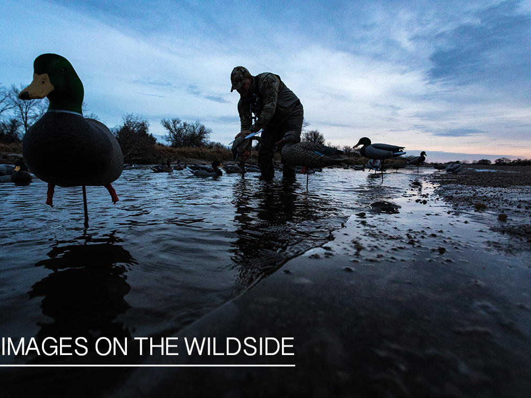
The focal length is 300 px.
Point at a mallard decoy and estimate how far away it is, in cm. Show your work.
Location: (68, 133)
Edges: (39, 56), (87, 225)
Size in the image = sqrt((87 - 39)^2 + (225 - 56)^2) = 176 px
Physical size ≈ 36.0 cm
Distance from the camera = focal length * physical size / size in the image = 300 * 36.0 / 176 = 61.4 cm
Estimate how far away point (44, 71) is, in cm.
60.9
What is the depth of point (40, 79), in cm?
60.5
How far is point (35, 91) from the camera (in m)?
0.590
